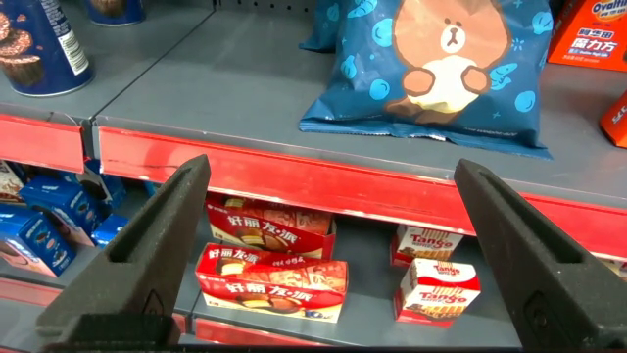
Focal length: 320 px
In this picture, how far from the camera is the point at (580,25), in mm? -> 390 millimeters.
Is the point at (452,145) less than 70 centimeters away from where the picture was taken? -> yes
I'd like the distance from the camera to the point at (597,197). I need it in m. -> 0.247 meters or so.
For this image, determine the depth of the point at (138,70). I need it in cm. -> Looks like 33.4 centimeters.
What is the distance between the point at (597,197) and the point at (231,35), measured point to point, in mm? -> Estimated: 418 millimeters.
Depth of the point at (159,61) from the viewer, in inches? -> The point at (159,61) sits about 13.9 inches away.
